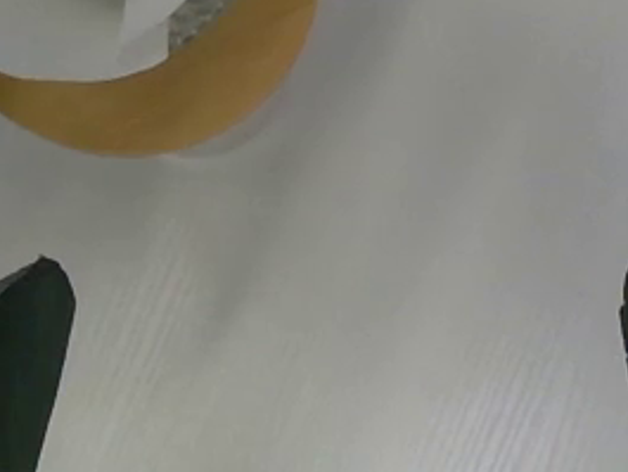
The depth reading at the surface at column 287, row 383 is 0.420 metres.
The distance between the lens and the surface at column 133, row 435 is 0.421 metres.
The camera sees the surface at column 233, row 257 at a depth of 0.423 metres.
